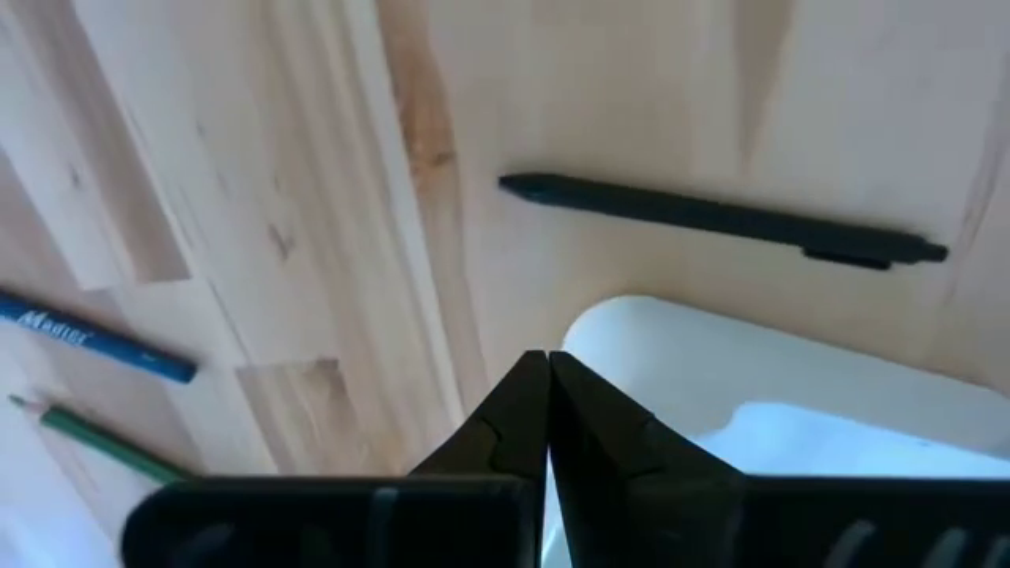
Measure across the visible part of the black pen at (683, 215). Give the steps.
Real span ~ 14.9 cm
Opposite edges: (499, 185), (945, 259)
Span in pixels = sqrt((945 - 499)**2 + (259 - 185)**2) = 452 px
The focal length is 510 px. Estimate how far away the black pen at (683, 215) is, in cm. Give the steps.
Distance = focal length * real span / span in pixels = 510 * 14.9 / 452 = 16.8 cm
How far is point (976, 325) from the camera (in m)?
0.181
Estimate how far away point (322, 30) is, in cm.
14.5
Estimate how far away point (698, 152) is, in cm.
15.7
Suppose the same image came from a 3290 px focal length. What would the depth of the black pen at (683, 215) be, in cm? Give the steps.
Distance = focal length * real span / span in pixels = 3290 * 14.9 / 452 = 108.5 cm
